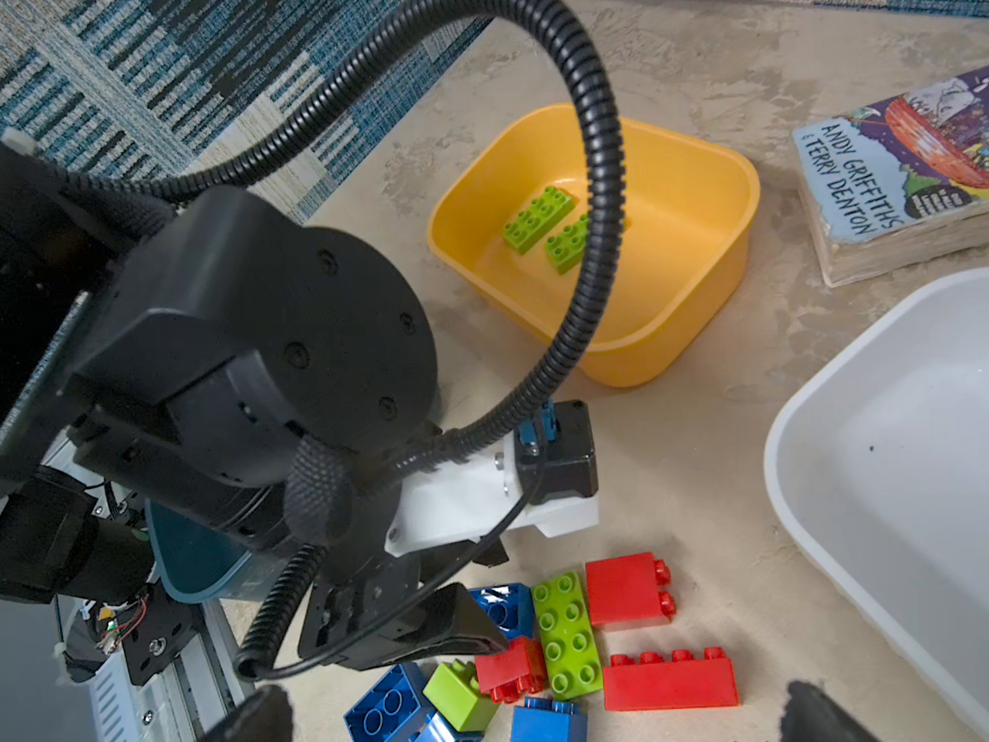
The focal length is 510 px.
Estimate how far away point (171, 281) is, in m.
0.12
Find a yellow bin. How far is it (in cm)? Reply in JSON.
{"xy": [692, 186], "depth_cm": 37.4}
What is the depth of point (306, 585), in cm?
20.4
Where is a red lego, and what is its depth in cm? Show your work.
Location: (658, 684)
Opposite edges: (604, 683), (734, 676)
Size in the image = sqrt((734 - 604)^2 + (683 - 676)^2) = 130 px
Real size ≈ 6.4 cm
Depth = focal length * real size / size in the image = 510 * 6.4 / 130 = 25.1 cm
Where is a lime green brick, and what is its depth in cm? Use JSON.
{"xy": [563, 618], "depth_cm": 30.4}
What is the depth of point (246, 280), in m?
0.12
